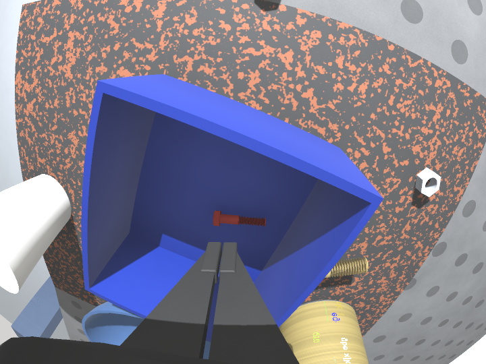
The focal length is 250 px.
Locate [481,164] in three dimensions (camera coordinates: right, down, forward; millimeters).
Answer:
(183, -14, 132)

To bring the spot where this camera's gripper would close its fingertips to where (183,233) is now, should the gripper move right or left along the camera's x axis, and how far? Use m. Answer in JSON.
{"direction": "left", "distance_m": 0.032}

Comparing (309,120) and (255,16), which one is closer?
(255,16)

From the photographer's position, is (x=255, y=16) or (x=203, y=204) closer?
(x=255, y=16)

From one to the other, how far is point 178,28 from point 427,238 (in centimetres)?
23.0

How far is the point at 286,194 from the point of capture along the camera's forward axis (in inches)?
5.99

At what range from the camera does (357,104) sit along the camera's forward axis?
12.9 centimetres

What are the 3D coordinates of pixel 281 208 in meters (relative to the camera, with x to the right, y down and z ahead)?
(0.024, 0.017, 0.157)

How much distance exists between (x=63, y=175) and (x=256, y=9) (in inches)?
7.13

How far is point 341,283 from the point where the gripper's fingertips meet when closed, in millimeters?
122

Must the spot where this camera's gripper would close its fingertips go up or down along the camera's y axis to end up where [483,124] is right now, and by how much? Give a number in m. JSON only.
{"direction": "up", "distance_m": 0.075}

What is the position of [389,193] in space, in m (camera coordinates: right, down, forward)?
(0.098, 0.008, 0.149)

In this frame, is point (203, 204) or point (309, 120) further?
point (203, 204)

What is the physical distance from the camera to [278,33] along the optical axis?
0.383 ft

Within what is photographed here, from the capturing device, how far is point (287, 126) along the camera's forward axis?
0.419ft

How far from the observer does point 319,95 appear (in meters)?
0.129

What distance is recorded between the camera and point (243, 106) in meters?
0.127

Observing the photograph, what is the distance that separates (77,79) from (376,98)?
0.188 m

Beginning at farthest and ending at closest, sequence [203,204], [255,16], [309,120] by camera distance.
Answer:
1. [203,204]
2. [309,120]
3. [255,16]

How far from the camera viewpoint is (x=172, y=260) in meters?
0.173

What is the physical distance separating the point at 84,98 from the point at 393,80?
0.194 m

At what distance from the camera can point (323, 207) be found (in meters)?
0.124

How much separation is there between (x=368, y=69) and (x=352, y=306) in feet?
0.649

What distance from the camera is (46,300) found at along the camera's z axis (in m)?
1.111

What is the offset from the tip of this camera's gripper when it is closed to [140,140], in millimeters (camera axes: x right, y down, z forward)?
(-47, -56, 8)

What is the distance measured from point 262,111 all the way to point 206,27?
2.24 inches

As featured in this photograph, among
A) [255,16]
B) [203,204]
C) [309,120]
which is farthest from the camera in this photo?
[203,204]
